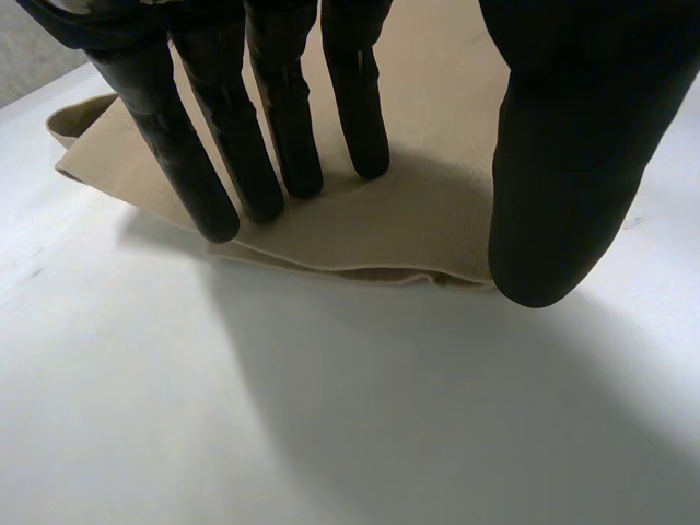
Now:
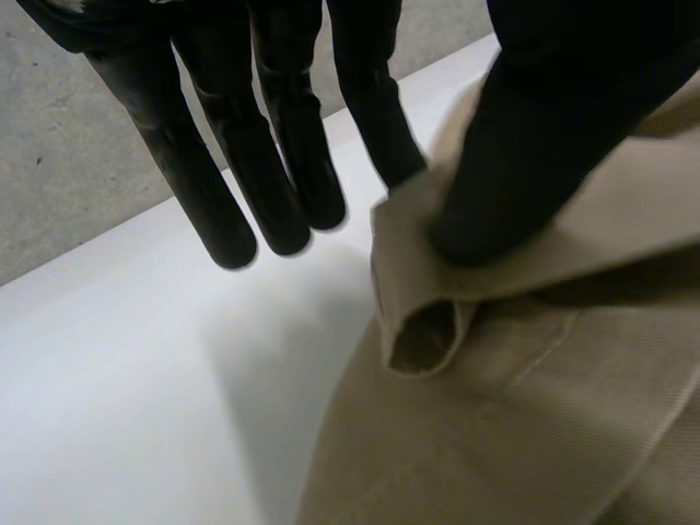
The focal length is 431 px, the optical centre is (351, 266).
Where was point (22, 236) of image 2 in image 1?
[40, 52]
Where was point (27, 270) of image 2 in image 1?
[48, 82]
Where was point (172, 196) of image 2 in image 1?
hidden
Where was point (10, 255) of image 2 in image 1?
[33, 67]
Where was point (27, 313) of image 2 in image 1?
[58, 97]
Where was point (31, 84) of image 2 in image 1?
out of view
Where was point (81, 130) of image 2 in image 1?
out of view
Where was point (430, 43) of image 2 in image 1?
out of view
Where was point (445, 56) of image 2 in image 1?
out of view
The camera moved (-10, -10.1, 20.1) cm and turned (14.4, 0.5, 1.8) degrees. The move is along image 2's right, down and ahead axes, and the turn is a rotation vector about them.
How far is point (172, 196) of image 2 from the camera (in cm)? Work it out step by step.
Match in image 1: hidden, so can't triangulate
Depth by eye ≈ 53.5 cm
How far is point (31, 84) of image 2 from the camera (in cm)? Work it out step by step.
Match in image 1: out of view, so can't triangulate
Depth by eye ≈ 44.2 cm
